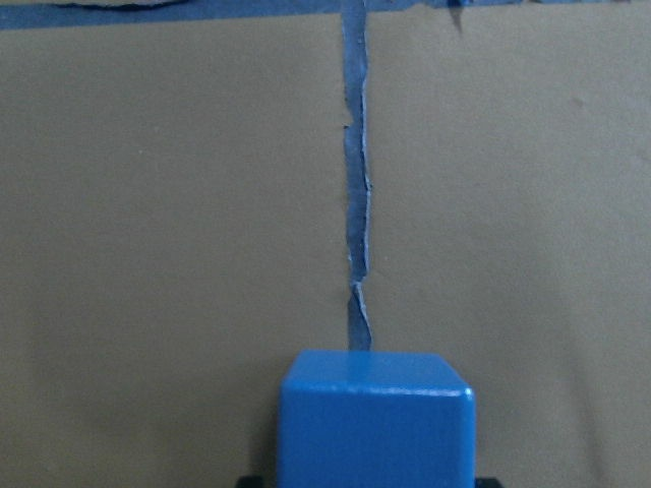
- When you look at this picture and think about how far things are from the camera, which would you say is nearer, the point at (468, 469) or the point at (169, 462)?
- the point at (468, 469)
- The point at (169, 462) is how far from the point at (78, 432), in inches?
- 1.4 in
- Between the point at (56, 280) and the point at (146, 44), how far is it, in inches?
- 3.8 in
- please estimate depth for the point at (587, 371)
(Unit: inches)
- 6.5 in
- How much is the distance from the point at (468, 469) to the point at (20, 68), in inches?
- 8.2 in
